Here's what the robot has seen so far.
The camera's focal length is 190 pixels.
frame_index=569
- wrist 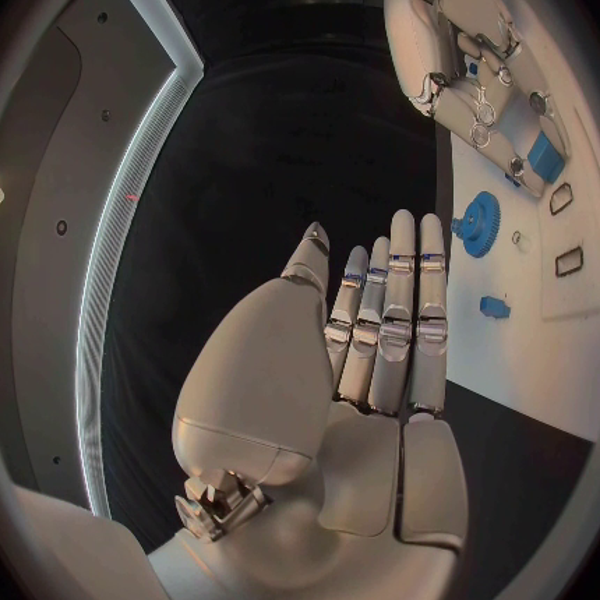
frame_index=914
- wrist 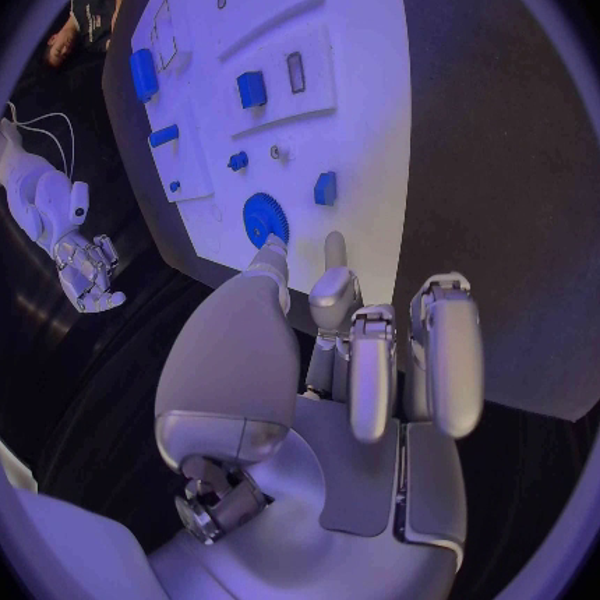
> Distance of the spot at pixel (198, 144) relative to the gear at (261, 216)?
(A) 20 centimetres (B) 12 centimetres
B
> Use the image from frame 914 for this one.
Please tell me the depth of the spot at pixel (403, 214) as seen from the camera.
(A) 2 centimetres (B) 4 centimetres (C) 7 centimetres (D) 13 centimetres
D
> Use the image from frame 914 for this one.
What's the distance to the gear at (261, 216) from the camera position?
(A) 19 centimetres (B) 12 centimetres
A
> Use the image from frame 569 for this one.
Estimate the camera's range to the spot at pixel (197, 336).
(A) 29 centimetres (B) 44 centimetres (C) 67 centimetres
C
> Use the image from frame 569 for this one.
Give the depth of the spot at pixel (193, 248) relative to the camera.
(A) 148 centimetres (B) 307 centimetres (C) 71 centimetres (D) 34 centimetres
C
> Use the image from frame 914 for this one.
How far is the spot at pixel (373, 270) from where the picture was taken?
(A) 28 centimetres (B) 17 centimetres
B
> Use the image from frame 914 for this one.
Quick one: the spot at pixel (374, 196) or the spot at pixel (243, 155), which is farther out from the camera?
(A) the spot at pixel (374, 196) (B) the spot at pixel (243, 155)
B
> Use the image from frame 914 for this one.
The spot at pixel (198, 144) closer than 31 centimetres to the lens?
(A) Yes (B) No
A
